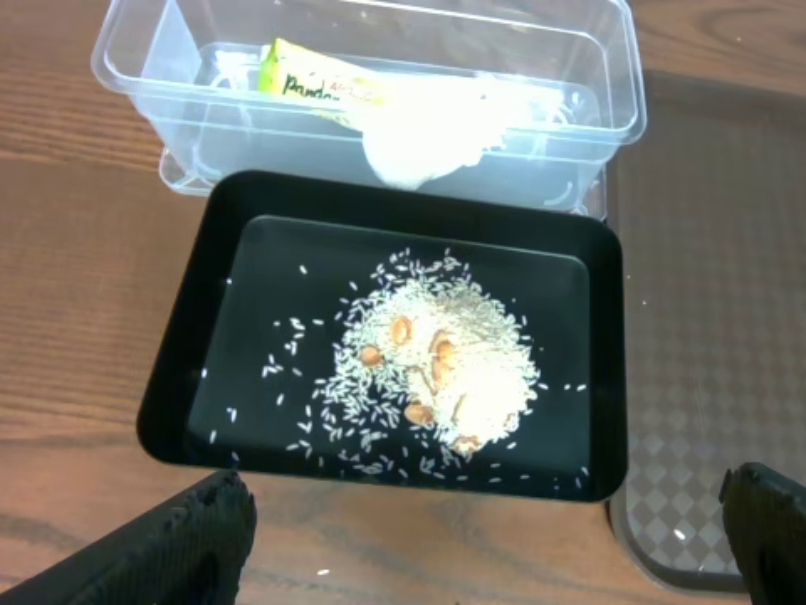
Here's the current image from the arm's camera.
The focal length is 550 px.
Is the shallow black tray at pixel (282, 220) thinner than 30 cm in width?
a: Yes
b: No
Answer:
a
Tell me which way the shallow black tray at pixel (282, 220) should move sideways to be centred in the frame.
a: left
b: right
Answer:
b
